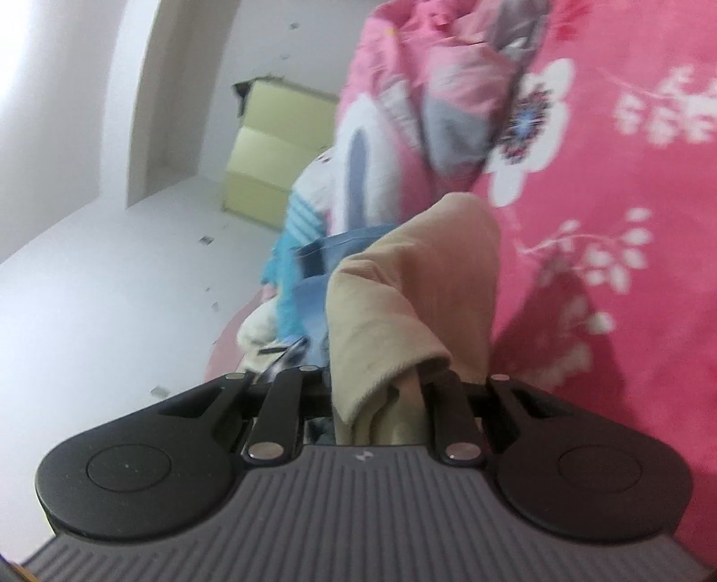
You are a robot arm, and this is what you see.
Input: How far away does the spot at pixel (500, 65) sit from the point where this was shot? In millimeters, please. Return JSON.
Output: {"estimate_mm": 430}
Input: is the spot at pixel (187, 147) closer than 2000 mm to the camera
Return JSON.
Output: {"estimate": false}
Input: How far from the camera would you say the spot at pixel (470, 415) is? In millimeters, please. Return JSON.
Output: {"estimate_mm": 69}
